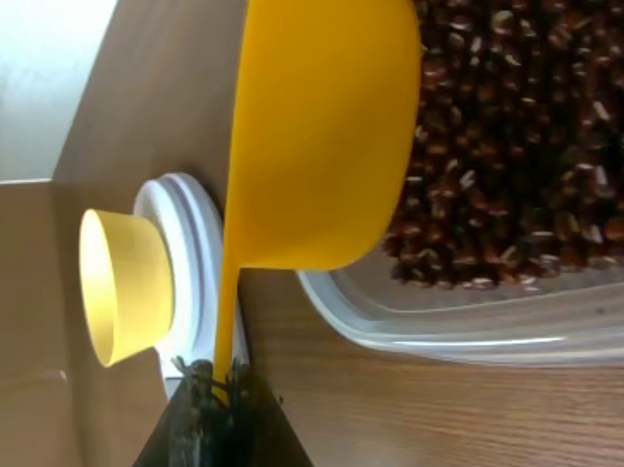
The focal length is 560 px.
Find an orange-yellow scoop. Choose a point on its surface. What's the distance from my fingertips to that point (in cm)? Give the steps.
Where the fingertips would meet: pixel (231, 391), depth: about 9.5 cm
Orange-yellow scoop: pixel (330, 47), depth: about 9.9 cm
Forward = object depth - fingertip depth = 9.9 - 9.5 = 0.4 cm
Right of the fingertips: about 1.8 cm
Down from the fingertips: about -5.9 cm
Straight-line distance = sqrt(forward^2 + right^2 + down^2) = sqrt(0.4^2 + 1.8^2 + (-5.9)^2) = 6.2 cm
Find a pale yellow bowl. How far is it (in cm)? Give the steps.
Position in the image: (124, 256)
Opposite edges: (119, 215), (134, 352)
Apparent size = sqrt((134 - 119)^2 + (352 - 215)^2) = 138 px
Physical size: about 9.8 cm
Depth = focal length * physical size / apparent size = 560 * 9.8 / 138 = 39.8 cm
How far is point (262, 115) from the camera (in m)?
0.097
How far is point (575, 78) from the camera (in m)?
0.131
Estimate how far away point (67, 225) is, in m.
1.070
